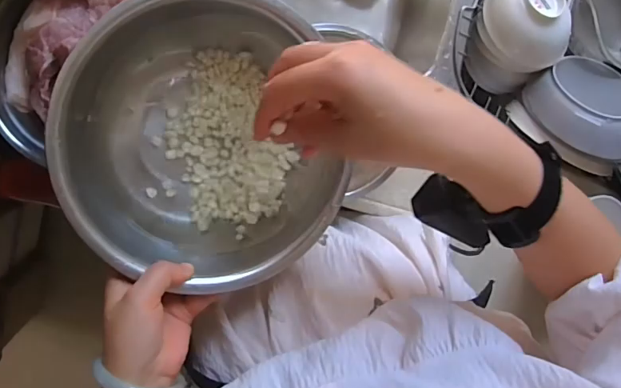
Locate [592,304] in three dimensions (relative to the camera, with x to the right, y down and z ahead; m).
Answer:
(0.194, 0.077, 0.288)

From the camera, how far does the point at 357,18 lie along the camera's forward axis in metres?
0.719

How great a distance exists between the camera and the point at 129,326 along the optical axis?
30.7 cm

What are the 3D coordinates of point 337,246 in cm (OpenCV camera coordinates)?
(2.5, 4.7, 43.9)

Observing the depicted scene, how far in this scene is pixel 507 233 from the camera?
301mm

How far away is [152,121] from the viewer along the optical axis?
393 mm

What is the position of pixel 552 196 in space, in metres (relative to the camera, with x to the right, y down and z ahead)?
(0.155, 0.005, 0.285)

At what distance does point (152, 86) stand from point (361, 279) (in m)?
0.238

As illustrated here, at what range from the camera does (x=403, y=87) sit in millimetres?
260

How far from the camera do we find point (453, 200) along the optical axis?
32.3cm

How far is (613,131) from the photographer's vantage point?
0.502 meters

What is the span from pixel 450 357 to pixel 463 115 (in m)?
0.164

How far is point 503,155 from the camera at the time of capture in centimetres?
27.0

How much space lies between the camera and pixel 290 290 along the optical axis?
0.393 m
